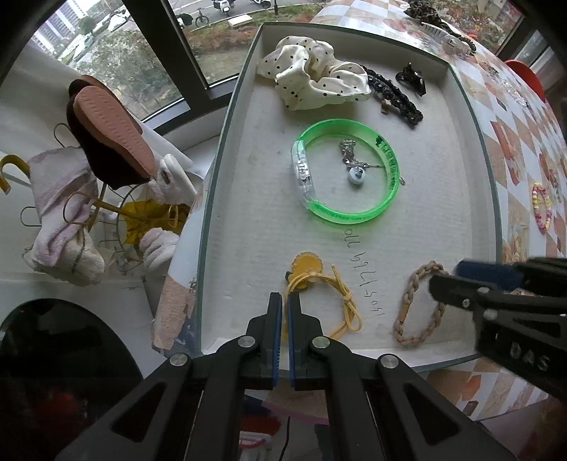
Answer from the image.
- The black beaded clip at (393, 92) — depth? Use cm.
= 15.0
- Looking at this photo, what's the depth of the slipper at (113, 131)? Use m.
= 0.230
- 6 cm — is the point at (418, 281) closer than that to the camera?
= No.
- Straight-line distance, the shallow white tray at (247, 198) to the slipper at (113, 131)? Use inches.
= 11.6
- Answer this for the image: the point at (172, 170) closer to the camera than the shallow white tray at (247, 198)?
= No.
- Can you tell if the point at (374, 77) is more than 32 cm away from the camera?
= No.
